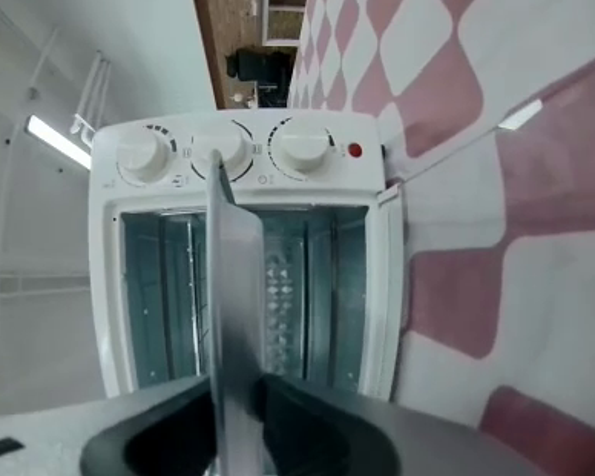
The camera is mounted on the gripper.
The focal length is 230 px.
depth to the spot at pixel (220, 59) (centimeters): 282.5
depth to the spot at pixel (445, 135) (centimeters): 15.4
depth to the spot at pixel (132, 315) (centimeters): 17.1
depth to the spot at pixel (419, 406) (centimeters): 14.5
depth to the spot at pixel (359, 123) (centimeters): 20.2
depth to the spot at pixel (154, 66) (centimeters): 257.0
